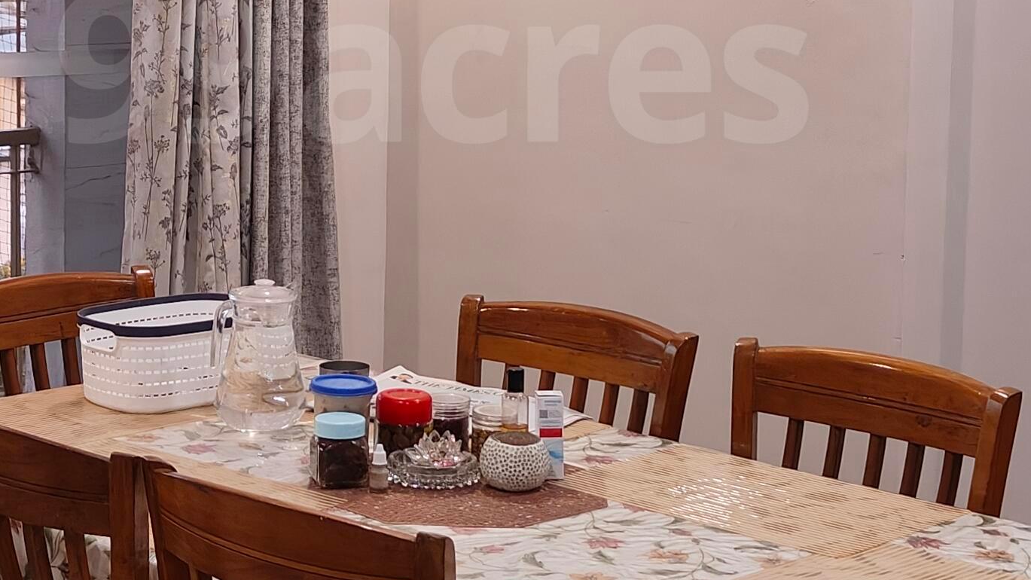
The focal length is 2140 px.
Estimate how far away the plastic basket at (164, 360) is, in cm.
334.6
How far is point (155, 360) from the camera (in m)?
3.284
